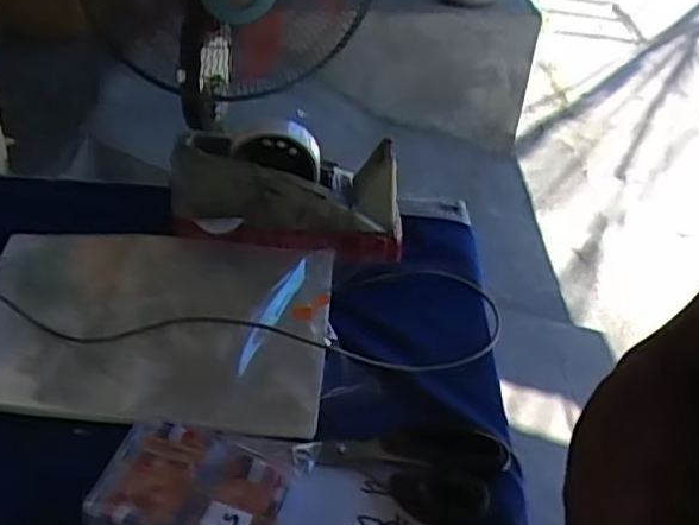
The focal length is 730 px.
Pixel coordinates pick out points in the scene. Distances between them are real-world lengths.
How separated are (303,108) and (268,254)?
1.758 metres

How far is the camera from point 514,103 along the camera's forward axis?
2.681m

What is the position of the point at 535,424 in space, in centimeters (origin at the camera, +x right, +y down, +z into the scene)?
(43.3, 38.1, 173.1)

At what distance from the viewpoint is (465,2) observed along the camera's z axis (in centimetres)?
237.2

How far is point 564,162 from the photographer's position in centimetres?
278.8

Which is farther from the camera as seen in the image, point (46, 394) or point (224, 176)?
point (224, 176)

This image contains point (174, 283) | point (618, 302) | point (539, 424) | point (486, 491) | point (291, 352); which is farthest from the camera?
point (618, 302)

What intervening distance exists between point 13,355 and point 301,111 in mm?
1897

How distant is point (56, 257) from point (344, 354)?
0.893 feet

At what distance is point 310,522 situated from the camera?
0.458 meters

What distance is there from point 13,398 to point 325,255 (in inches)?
10.89

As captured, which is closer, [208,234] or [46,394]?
[46,394]

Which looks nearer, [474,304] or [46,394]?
[46,394]

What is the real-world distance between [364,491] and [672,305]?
1.912 metres

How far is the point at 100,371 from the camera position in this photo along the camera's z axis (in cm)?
53.7

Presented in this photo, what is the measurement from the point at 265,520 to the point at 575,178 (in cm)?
249.8

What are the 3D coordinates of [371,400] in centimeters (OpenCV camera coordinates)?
(1.5, 10.1, 53.0)

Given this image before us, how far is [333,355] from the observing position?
1.755 feet

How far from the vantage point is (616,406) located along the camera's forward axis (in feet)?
1.267

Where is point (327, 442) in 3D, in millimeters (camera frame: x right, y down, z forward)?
(-16, 125, 501)

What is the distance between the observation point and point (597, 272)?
7.624 feet

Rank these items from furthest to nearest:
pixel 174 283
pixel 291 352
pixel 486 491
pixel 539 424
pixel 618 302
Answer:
pixel 618 302, pixel 539 424, pixel 174 283, pixel 291 352, pixel 486 491

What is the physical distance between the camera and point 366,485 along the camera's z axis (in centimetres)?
48.3
